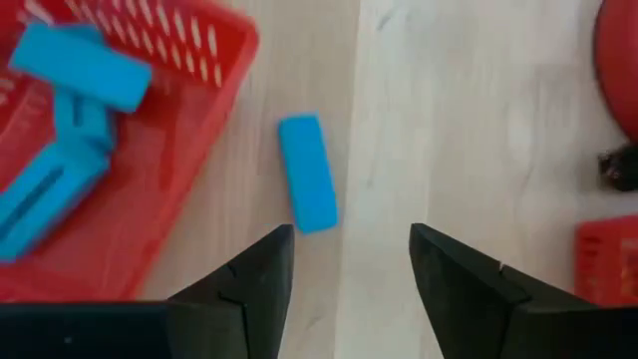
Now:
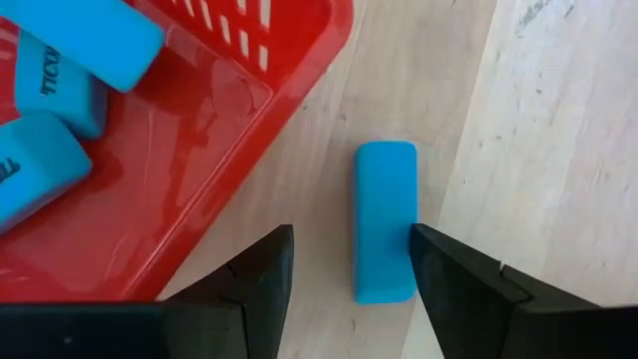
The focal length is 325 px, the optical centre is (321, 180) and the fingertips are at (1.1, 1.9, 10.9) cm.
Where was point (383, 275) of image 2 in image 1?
[311, 206]
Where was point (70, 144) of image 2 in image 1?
[95, 156]
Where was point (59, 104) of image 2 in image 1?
[87, 131]
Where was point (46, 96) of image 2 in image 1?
[77, 128]
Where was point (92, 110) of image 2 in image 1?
[108, 131]
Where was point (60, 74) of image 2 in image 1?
[85, 112]
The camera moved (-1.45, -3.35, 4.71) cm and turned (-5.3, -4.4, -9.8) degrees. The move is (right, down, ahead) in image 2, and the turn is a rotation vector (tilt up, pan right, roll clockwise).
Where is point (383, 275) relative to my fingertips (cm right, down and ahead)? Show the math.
In image 1: (311, 206)
Lens distortion: small
Corrected for the turn = (311, 206) rotated by (5.3, 4.4, 9.8) degrees = (334, 176)
Parallax in y = 176 - 275 = -99 px
Pixels from centre = 176 - 180 = -4 px
Depth = (focal length * move down - pixels from centre * move ahead) / parallax = (325 * (-3.35) - (-4) * 4.71) / (-99) = (-1088.75 - (-18.84)) / (-99) = -1069.91 / (-99) = 10.8 cm
Right of the camera = (x - centre x) * depth / focal length = (383 - 321) * 10.8 / 325 = 2.1 cm
Down from the camera = (y - centre y) * depth / focal length = (275 - 180) * 10.8 / 325 = 3.2 cm
From the fingertips = (right, down, depth) - fingertips = (2.1, 3.2, 10.8) - (1.1, 1.9, 10.9) = (1.0, 1.3, -0.1) cm
Between the fingers? maybe
